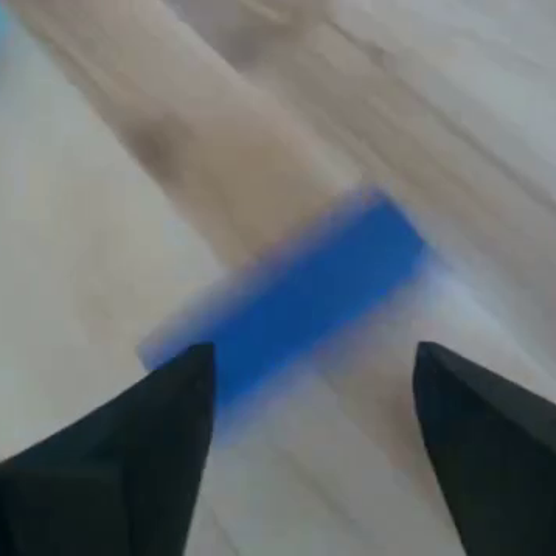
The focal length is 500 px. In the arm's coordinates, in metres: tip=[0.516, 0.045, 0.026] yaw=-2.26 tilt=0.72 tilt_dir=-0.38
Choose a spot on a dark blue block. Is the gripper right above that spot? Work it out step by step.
Dark blue block: pixel (286, 300)
Where the gripper would land: (332, 378)
Offset right in the picture ≈ -0.011 m
Offset up in the picture ≈ 0.022 m
Picture right, in the arm's axes = (cos(yaw), sin(yaw)) = (cos(-2.26), sin(-2.26)) = (-0.636, -0.772)
Picture up, in the arm's axes = (-sin(yaw), cos(yaw)) = (0.772, -0.636)
Move = offset right · picture right + offset up · picture up = -0.011 · (-0.636, -0.772) + 0.022 · (0.772, -0.636) = (0.024, -0.005) m
Goal = tip + move = (0.516, 0.045) + (0.024, -0.005) = (0.540, 0.040) m
Length of the move = √(0.024² + (-0.005)²) = 0.025 m
Lined up (within 0.02 m)? 0.025 ≥ 0.02, so no
